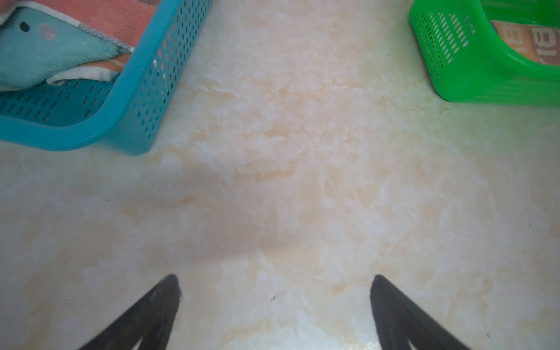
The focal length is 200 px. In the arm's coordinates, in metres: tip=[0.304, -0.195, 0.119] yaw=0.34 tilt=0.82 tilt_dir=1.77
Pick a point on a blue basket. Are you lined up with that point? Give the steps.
Blue basket: at (100, 133)
Where the gripper would land if it went straight down: (255, 268)
Gap right in the picture ≈ -0.100 m
Gap up in the picture ≈ 0.076 m
Picture right, in the arm's axes = (cos(yaw), sin(yaw)) = (cos(0.34), sin(0.34)) = (0.943, 0.333)
Picture up, in the arm's axes = (-sin(yaw), cos(yaw)) = (-0.333, 0.943)
Move = gap right × picture right + gap up × picture up = -0.100 × (0.943, 0.333) + 0.076 × (-0.333, 0.943) = (-0.120, 0.038) m
Goal = tip + move = (0.304, -0.195) + (-0.120, 0.038) = (0.184, -0.157) m
Distance to move = √((-0.120)² + 0.038²) = 0.126 m
Lined up (within 0.02 m)? 0.126 ≥ 0.02, so no
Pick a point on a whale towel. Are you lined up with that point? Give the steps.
Whale towel: at (45, 51)
Where the gripper would land if it went straight down: (255, 268)
Gap right in the picture ≈ -0.218 m
Gap up in the picture ≈ 0.193 m
Picture right, in the arm's axes = (cos(yaw), sin(yaw)) = (cos(0.34), sin(0.34)) = (0.943, 0.333)
Picture up, in the arm's axes = (-sin(yaw), cos(yaw)) = (-0.333, 0.943)
Move = gap right × picture right + gap up × picture up = -0.218 × (0.943, 0.333) + 0.193 × (-0.333, 0.943) = (-0.270, 0.109) m
Goal = tip + move = (0.304, -0.195) + (-0.270, 0.109) = (0.034, -0.086) m
Distance to move = √((-0.270)² + 0.109²) = 0.291 m
Lined up (within 0.02 m)? 0.291 ≥ 0.02, so no
